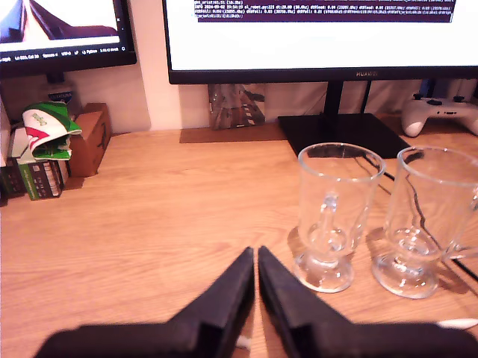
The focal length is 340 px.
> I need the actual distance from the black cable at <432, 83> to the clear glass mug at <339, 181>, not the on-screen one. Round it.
approximately 56 centimetres
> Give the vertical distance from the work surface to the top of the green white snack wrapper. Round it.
approximately 9 centimetres
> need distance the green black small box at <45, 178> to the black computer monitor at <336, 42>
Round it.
approximately 40 centimetres
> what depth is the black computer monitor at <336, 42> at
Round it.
approximately 46 centimetres
